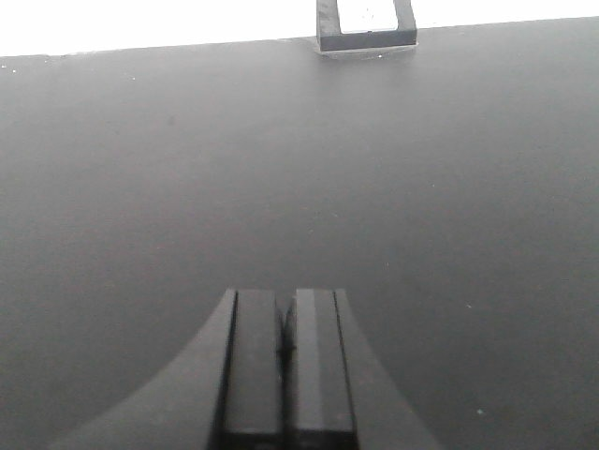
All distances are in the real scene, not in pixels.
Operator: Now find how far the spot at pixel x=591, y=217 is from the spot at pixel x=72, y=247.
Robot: ~39.5 centimeters
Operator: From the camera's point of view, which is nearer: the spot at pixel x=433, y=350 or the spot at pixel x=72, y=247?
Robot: the spot at pixel x=433, y=350
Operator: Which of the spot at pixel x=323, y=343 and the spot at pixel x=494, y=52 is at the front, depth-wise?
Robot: the spot at pixel x=323, y=343
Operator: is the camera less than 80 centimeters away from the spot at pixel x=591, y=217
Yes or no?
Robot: yes
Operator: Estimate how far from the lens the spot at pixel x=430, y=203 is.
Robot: ~37.7 centimeters
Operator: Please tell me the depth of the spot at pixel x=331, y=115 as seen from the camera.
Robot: ~52.9 centimeters
